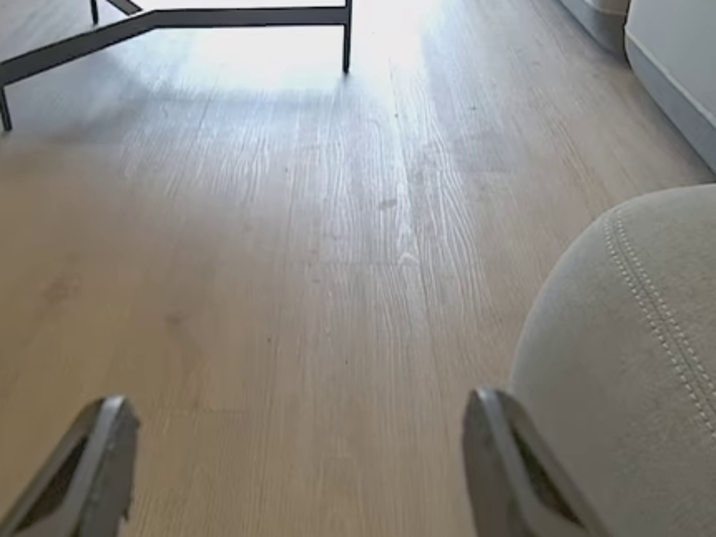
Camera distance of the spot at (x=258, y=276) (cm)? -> Around 104.8 centimetres.
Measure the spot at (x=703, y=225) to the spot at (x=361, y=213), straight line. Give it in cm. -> Around 75.5 centimetres.
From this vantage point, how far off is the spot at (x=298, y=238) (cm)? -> Around 113.1 centimetres.
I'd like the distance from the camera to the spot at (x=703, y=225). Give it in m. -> Around 0.460 metres.
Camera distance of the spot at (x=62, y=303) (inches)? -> Around 38.9 inches.
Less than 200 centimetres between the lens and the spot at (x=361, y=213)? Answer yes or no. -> Yes.
